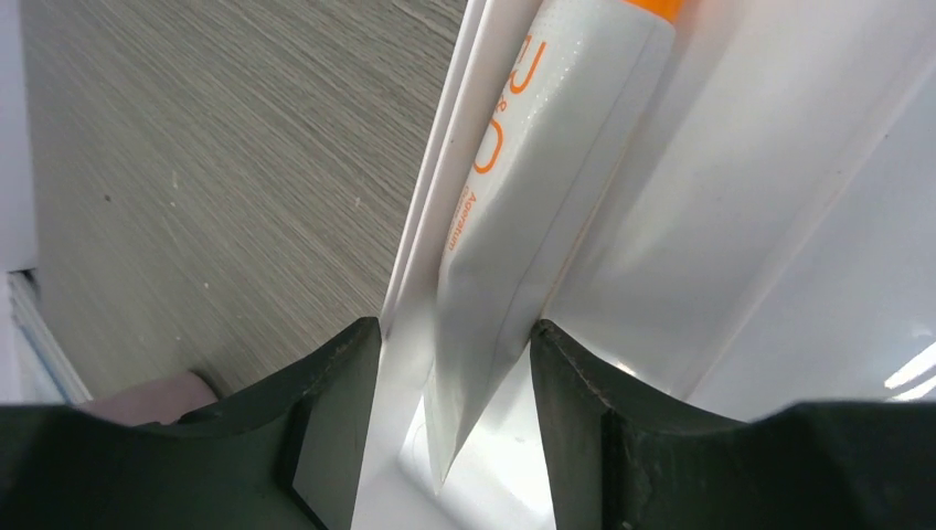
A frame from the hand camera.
Should the TCP slide left or right to align with the white toothpaste tube at (593, 54)?
Answer: right
What forward distance along the tool axis separates the fingertips from the white toothpaste tube at (593, 54)? (in inches) Number only.
Answer: 0.8
